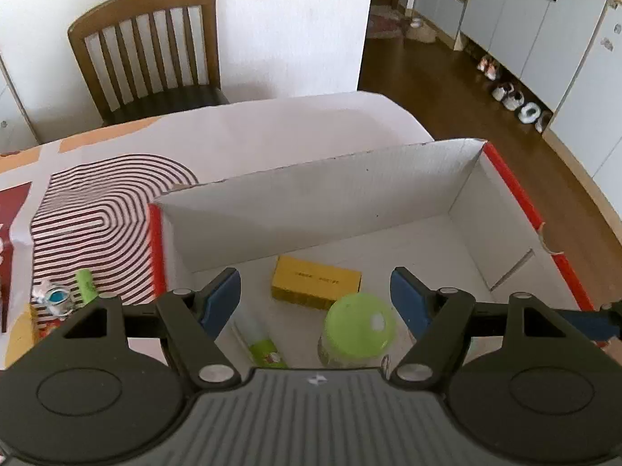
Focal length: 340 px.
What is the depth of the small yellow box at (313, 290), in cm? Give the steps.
Actual span ≈ 3.8 cm
Edge pixels: (310, 307), (320, 263)
Span in pixels = √((320 - 310)² + (307 - 263)²) = 45 px
Depth = focal length × actual span / span in pixels = 340 × 3.8 / 45 = 28.7 cm
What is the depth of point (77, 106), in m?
0.94
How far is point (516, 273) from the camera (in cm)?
25.3
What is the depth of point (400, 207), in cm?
31.4
